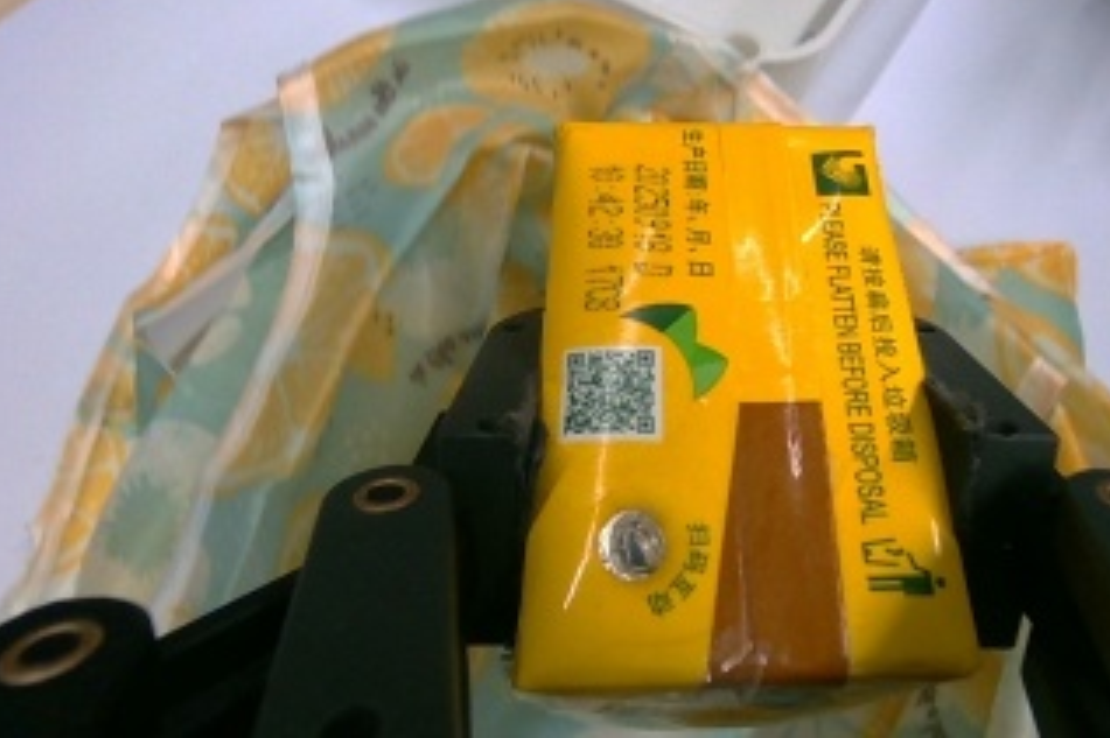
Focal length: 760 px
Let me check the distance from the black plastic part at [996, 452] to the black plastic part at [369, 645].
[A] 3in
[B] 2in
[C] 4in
A
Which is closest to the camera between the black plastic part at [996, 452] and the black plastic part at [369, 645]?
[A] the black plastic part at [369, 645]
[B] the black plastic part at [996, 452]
A
